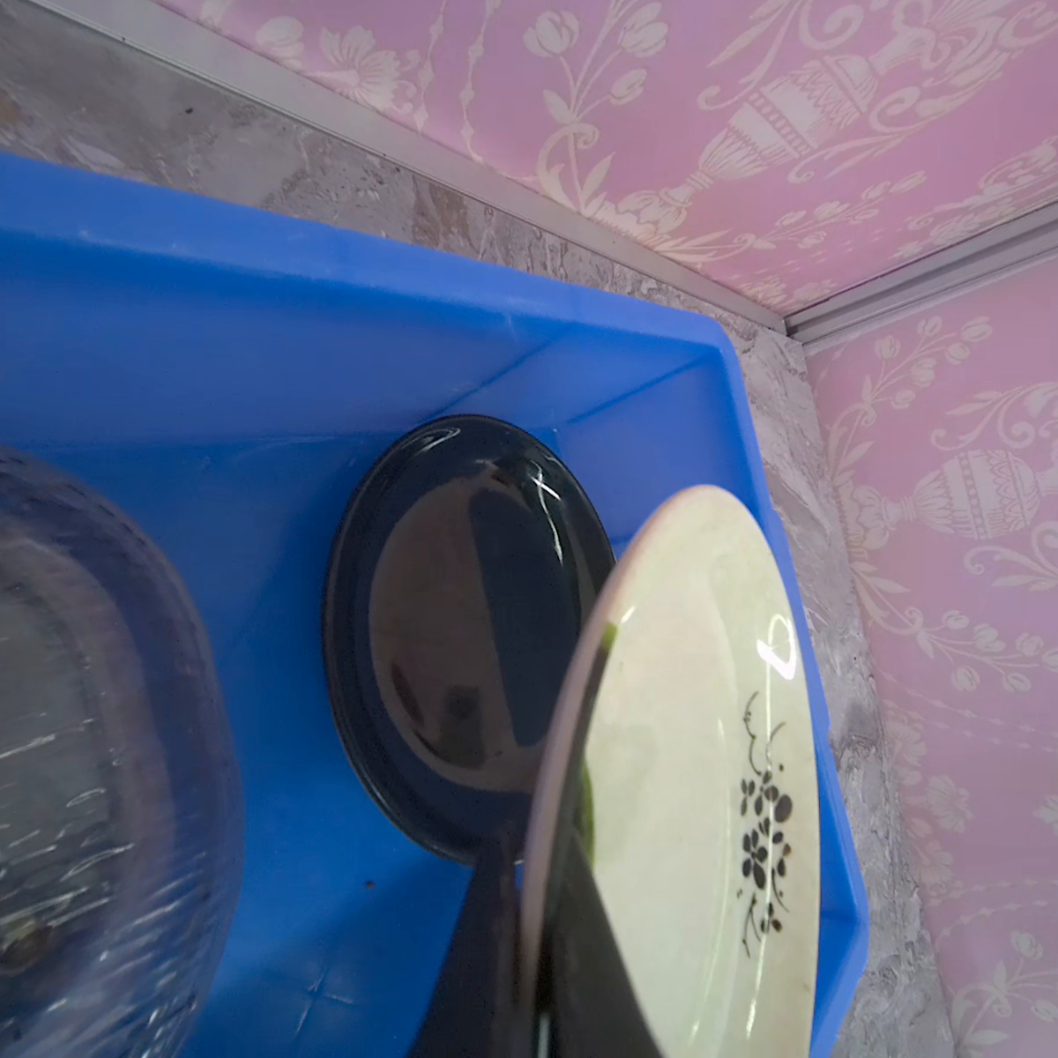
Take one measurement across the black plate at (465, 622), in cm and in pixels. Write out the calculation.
Real size ≈ 13.6 cm
Opposite edges: (386, 816), (517, 426)
Size in the image = sqrt((517 - 386)^2 + (816 - 426)^2) = 411 px
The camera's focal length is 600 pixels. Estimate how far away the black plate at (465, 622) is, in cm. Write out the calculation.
Distance = focal length * real size / size in the image = 600 * 13.6 / 411 = 19.9 cm
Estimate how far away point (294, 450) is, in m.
0.201
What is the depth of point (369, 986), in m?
0.187
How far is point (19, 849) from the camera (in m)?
0.125
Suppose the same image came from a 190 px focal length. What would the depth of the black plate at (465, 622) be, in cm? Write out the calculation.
Distance = focal length * real size / size in the image = 190 * 13.6 / 411 = 6.3 cm
